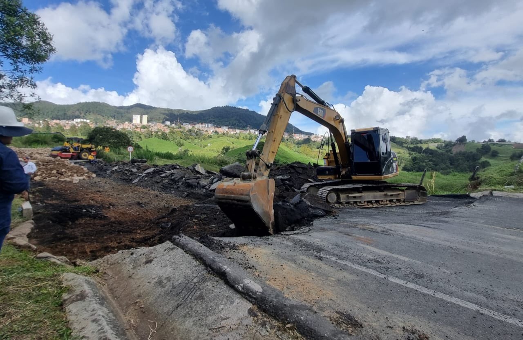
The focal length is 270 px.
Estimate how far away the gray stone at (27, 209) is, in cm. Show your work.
Edge pixels: (26, 201), (28, 219)
True size ≈ 40.5 cm
Apparent size = √((28 - 26)² + (219 - 201)²) = 18 px
Distance = focal length · true size / apparent size = 270 · 40.5 / 18 = 607.5 cm
